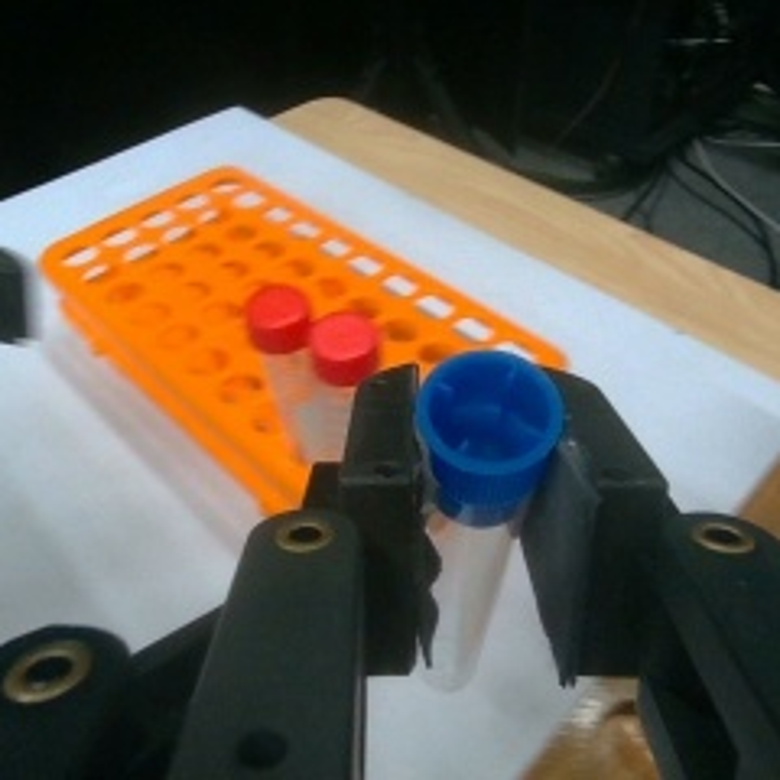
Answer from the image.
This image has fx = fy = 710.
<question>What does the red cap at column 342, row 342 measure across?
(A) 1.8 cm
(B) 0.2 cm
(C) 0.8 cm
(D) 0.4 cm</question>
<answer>(A) 1.8 cm</answer>
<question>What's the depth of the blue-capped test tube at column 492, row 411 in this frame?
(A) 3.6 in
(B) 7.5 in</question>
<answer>(A) 3.6 in</answer>
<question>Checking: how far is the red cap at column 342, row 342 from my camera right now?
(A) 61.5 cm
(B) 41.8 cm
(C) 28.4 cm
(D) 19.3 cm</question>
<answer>(D) 19.3 cm</answer>
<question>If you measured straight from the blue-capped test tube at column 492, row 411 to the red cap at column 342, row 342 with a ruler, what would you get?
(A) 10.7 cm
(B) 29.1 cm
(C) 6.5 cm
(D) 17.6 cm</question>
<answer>(A) 10.7 cm</answer>
